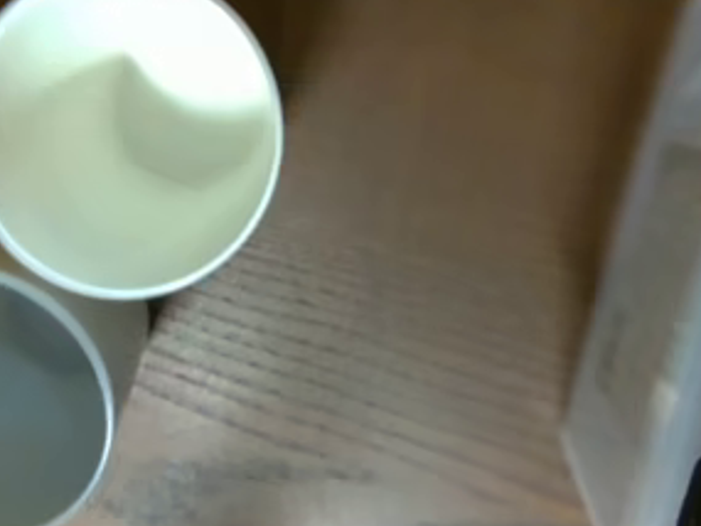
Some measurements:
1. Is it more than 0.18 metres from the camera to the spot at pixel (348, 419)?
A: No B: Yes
B
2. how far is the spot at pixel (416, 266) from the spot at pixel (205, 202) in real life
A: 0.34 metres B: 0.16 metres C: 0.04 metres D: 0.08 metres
D
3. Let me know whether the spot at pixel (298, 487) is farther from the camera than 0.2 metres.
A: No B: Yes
B
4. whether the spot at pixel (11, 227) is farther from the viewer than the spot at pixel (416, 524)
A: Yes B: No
B
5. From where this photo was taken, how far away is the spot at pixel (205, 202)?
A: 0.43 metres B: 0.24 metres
B
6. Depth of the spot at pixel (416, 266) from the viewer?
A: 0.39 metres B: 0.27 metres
B
